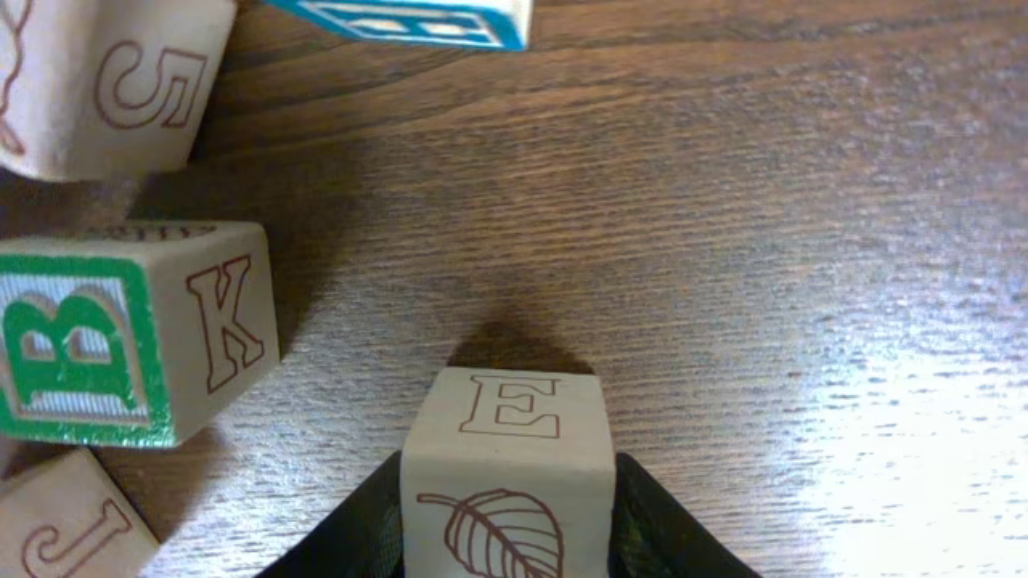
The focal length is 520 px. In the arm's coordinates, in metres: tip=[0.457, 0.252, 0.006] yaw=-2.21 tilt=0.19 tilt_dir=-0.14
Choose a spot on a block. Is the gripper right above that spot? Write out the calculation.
Block: at (508, 474)
Spot straight below the gripper: (508, 478)
Gap right in the picture ≈ 0.002 m
Gap up in the picture ≈ 0.013 m
Picture right, in the arm's axes = (cos(yaw), sin(yaw)) = (cos(-2.21), sin(-2.21)) = (-0.597, -0.803)
Picture up, in the arm's axes = (-sin(yaw), cos(yaw)) = (0.803, -0.597)
Move = gap right × picture right + gap up × picture up = 0.002 × (-0.597, -0.803) + 0.013 × (0.803, -0.597) = (0.009, -0.009) m
Goal = tip + move = (0.457, 0.252) + (0.009, -0.009) = (0.466, 0.243) m
Distance to move = √(0.009² + (-0.009)²) = 0.013 m
Lined up (within 0.02 m)? 0.013 < 0.02, so yes
